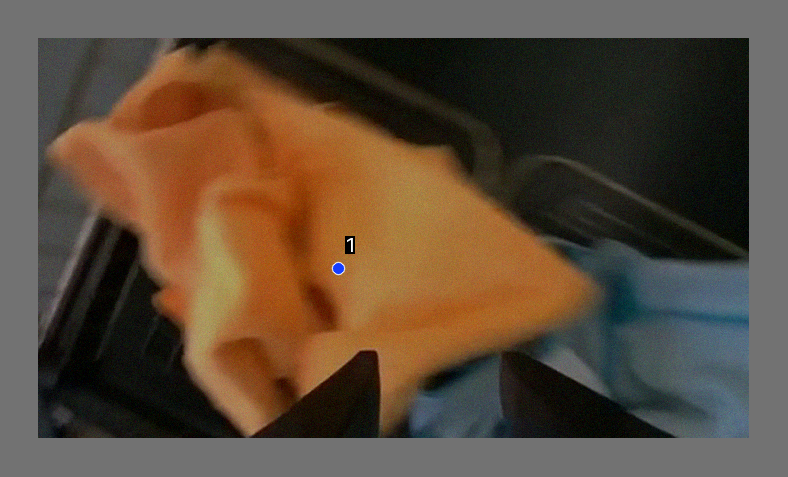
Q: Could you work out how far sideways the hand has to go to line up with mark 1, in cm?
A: My estimate is 4.1 centimetres to the left.
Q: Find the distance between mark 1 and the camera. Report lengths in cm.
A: Approximately 23.8 centimetres.
